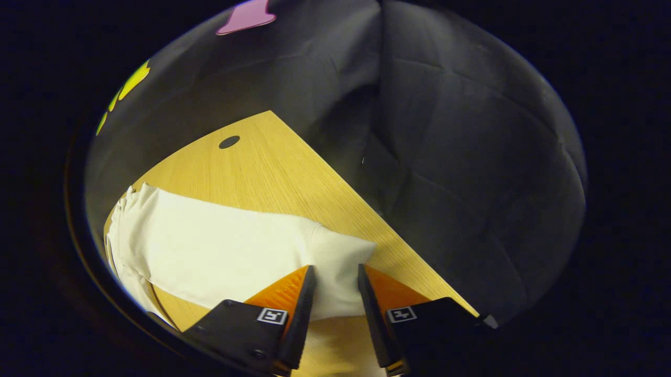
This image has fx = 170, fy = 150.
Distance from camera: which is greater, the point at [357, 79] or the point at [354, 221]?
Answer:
the point at [357, 79]
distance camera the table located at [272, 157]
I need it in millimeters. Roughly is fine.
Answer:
242 millimeters
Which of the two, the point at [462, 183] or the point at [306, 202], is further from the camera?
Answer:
the point at [462, 183]
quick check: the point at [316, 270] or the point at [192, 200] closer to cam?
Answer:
the point at [316, 270]
